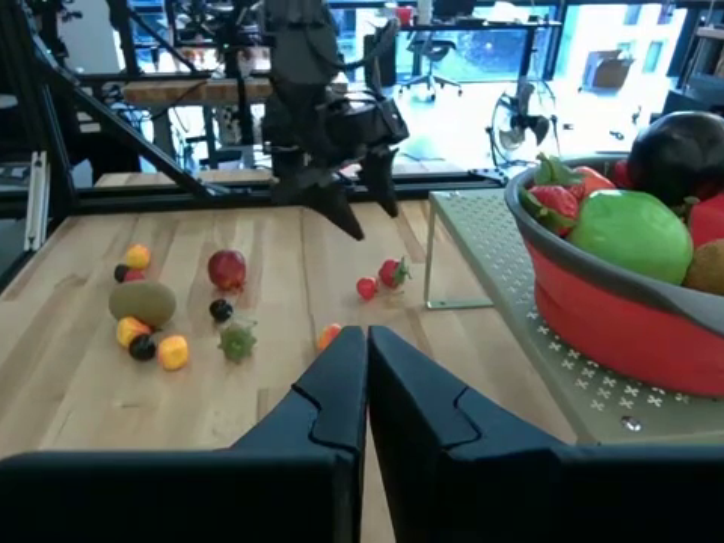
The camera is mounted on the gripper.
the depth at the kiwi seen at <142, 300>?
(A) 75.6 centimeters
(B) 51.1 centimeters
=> B
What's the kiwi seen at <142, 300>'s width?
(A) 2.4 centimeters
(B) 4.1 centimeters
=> B
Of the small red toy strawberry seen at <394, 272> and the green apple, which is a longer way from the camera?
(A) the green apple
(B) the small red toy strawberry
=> B
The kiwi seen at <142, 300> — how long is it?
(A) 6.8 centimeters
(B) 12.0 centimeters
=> A
